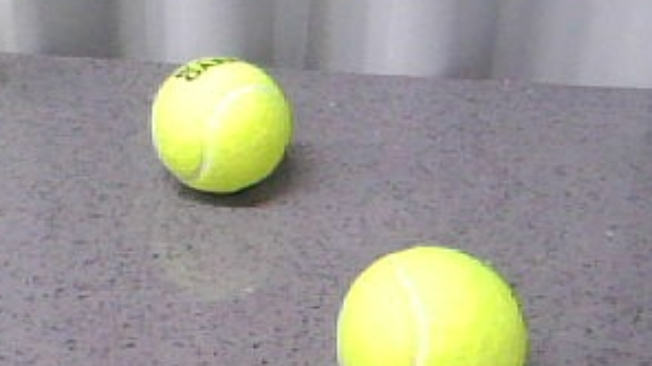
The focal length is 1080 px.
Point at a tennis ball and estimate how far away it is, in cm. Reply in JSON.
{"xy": [432, 331], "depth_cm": 36.7}
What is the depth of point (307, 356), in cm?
43.5
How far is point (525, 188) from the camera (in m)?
0.554
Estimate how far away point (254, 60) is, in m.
0.693
